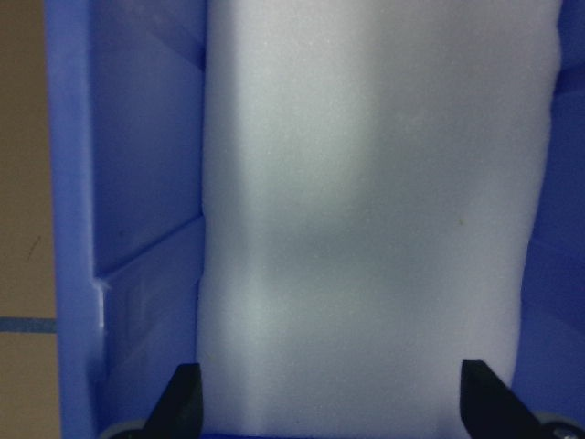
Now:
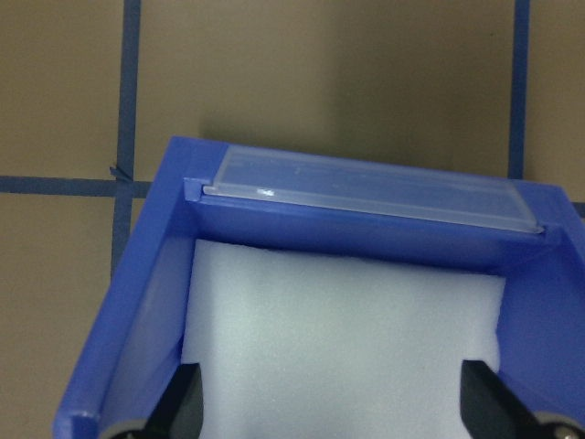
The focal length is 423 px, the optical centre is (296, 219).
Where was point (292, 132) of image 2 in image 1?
out of view
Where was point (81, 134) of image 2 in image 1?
out of view
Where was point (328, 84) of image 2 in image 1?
out of view
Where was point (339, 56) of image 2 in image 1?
out of view
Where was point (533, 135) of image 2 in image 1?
out of view
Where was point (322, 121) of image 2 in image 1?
out of view
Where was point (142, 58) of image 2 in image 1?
out of view
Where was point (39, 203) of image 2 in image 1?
out of view
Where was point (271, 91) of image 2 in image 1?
out of view
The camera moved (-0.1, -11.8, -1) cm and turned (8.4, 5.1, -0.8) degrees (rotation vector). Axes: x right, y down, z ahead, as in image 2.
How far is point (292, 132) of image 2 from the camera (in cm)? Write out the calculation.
In image 1: out of view, so can't triangulate
Depth ≈ 25.7 cm
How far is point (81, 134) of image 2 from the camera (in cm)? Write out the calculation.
In image 1: out of view, so can't triangulate
Depth ≈ 24.9 cm
